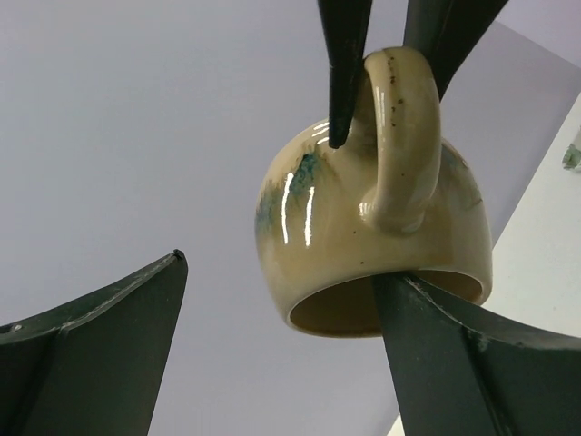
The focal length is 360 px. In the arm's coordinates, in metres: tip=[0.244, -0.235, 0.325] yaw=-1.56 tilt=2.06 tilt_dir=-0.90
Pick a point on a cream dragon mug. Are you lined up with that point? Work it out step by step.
Cream dragon mug: pixel (390, 202)
Where the gripper would land if lowered straight down: (276, 263)
Gap right in the image: about 0.035 m
Gap up in the image: about -0.046 m (as if seen from straight overhead; perspective puts the point's pixel above the landing spot)
Image right, in the arm's axes = (cos(yaw), sin(yaw)) = (cos(-1.56), sin(-1.56)) = (0.011, -1.000)
Image up, in the arm's axes = (-sin(yaw), cos(yaw)) = (1.000, 0.011)
Move = gap right * image right + gap up * image up = 0.035 * (0.011, -1.000) + (-0.046) * (1.000, 0.011) = (-0.046, -0.036) m
Target = tip + move = (0.244, -0.235) + (-0.046, -0.036) = (0.198, -0.271) m
Length of the move = sqrt((-0.046)^2 + (-0.036)^2) = 0.058 m
Lined up (within 0.02 m)? 0.058 >= 0.02, so no
